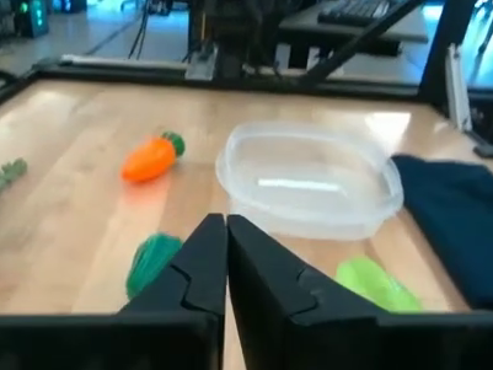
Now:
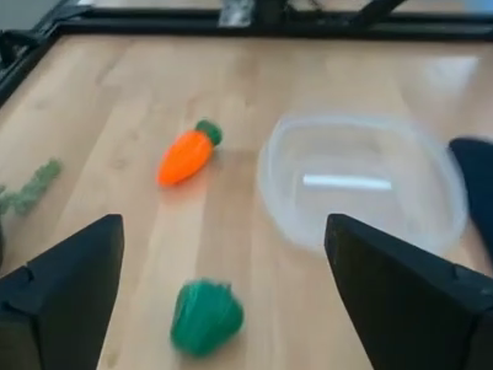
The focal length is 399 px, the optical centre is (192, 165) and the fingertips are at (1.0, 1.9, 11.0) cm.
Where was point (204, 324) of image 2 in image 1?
[160, 265]
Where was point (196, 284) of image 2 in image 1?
[154, 237]
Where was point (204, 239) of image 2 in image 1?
[164, 225]
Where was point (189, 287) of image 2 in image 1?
[148, 240]
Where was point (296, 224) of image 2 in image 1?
[254, 211]
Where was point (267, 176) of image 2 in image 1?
[225, 170]
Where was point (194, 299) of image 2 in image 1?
[153, 246]
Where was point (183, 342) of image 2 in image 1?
[139, 284]
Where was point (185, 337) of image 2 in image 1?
[141, 278]
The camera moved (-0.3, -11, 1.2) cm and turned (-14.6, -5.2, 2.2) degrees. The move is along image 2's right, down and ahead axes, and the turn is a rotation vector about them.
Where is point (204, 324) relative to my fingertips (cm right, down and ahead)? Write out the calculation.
Same point in image 1: (160, 265)
Lens distortion: small
With the camera's turn undone = (160, 265) rotated by (14.6, 5.2, -2.2) degrees = (199, 162)
Disparity in y = 162 − 324 = -162 px
Pixels from centre = 162 − 165 = -3 px
Depth = (focal length × move down − pixels from centre × move ahead) ÷ disparity = (399 × (-11) − (-3) × 1.2) ÷ (-162) = (-4389 − (-3.6)) ÷ (-162) = -4385.4 ÷ (-162) = 27.1 cm
Right of the camera = (x − centre x) × depth ÷ focal length = (204 − 192) × 27.1 ÷ 399 = 0.8 cm
Down from the camera = (y − centre y) × depth ÷ focal length = (324 − 165) × 27.1 ÷ 399 = 10.8 cm
From the fingertips = (right, down, depth) − fingertips = (0.8, 10.8, 27.1) − (1.0, 1.9, 11.0) = (-0.2, 8.9, 16.1) cm
Between the fingers? no
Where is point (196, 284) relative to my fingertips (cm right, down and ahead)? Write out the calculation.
Same point in image 1: (154, 237)
Lens distortion: small
With the camera's turn undone = (154, 237) rotated by (14.6, 5.2, -2.2) degrees = (192, 135)
Disparity in y = 135 − 284 = -149 px
Pixels from centre = 135 − 165 = -30 px
Depth = (focal length × move down − pixels from centre × move ahead) ÷ disparity = (399 × (-11) − (-30) × 1.2) ÷ (-149) = (-4389 − (-36)) ÷ (-149) = -4353 ÷ (-149) = 29.2 cm
Right of the camera = (x − centre x) × depth ÷ focal length = (196 − 192) × 29.2 ÷ 399 = 0.3 cm
Down from the camera = (y − centre y) × depth ÷ focal length = (284 − 165) × 29.2 ÷ 399 = 8.7 cm
From the fingertips = (right, down, depth) − fingertips = (0.3, 8.7, 29.2) − (1.0, 1.9, 11.0) = (-0.7, 6.8, 18.2) cm
Between the fingers? no
